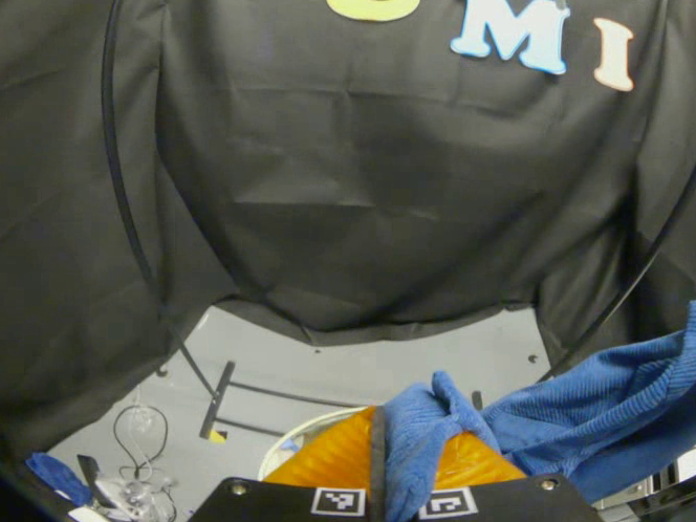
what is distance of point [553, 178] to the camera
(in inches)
34.5 inches.
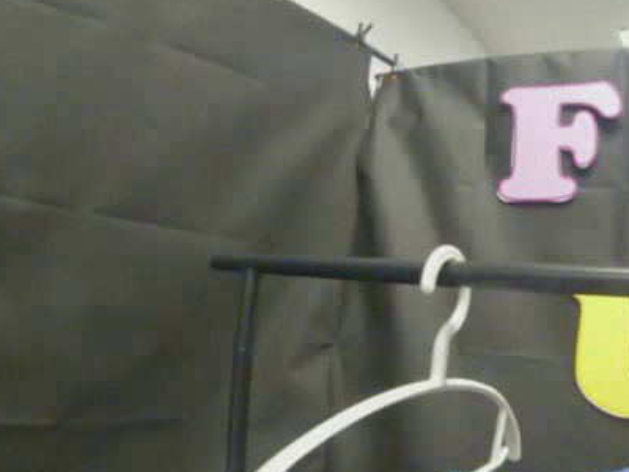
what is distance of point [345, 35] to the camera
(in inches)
59.7 inches.
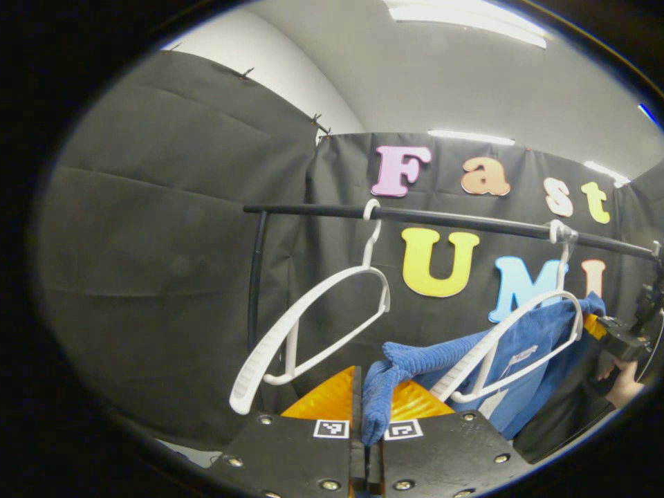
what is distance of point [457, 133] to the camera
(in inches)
98.4 inches.
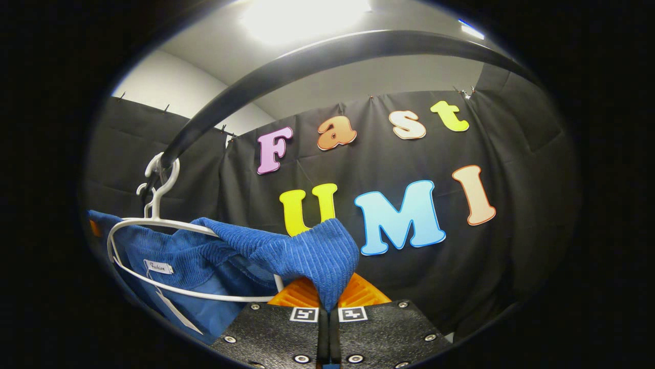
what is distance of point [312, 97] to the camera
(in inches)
104.4 inches.
